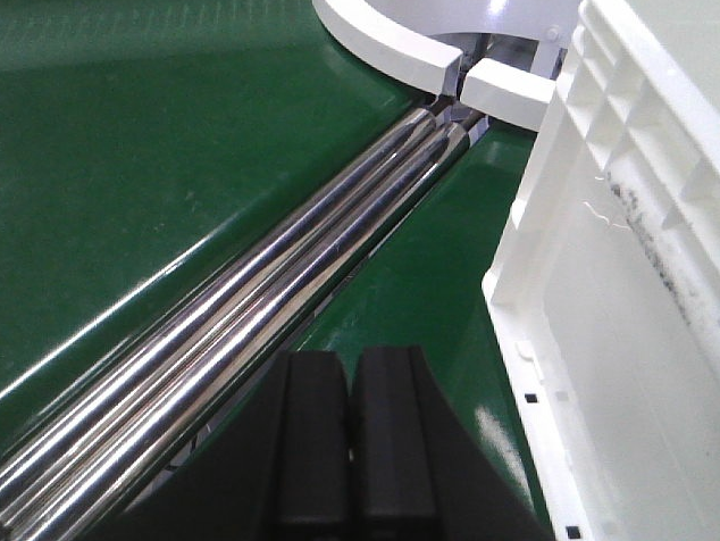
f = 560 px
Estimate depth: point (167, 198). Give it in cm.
I'd estimate 47.4 centimeters.
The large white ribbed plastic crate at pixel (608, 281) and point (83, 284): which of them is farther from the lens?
Point (83, 284), I'd say.
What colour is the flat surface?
The flat surface is green.
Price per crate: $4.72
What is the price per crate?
The price per crate is $4.72.
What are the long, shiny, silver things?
Metal rods or tubes.
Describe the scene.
Shiny metal rods run diagonally across a green surface, towards a curved white piece at the top. A white plastic container stands on the right. Dark gripper fingers show at the bottom.
